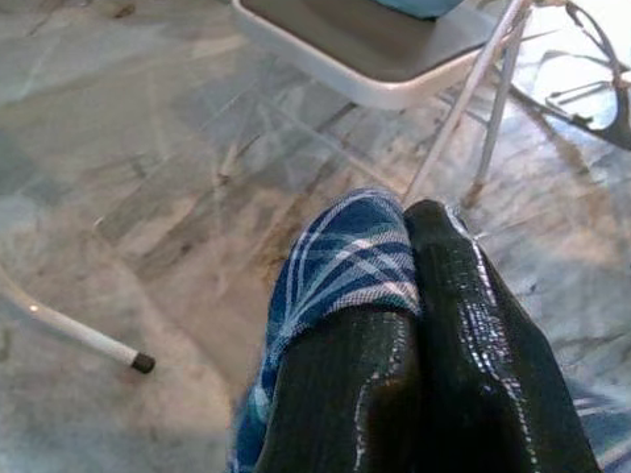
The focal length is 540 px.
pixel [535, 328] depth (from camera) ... 6.8 centimetres
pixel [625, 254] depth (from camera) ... 107.6 centimetres
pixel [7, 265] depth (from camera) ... 98.7 centimetres
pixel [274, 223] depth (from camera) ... 107.1 centimetres
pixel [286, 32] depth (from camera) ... 80.7 centimetres
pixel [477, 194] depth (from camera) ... 116.7 centimetres
